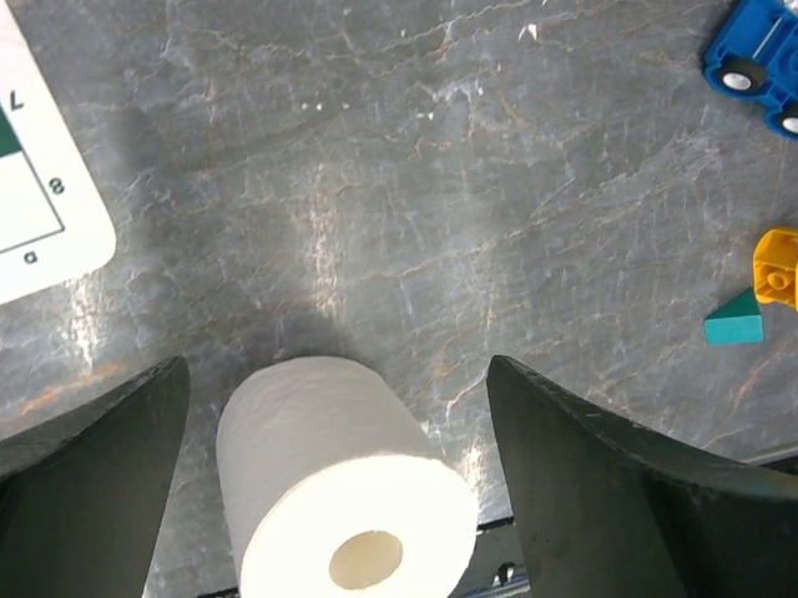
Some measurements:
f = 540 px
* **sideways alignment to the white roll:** 4 millimeters to the right
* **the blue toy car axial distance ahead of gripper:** 231 millimeters
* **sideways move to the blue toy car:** 262 millimeters to the right
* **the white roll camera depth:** 220 millimeters
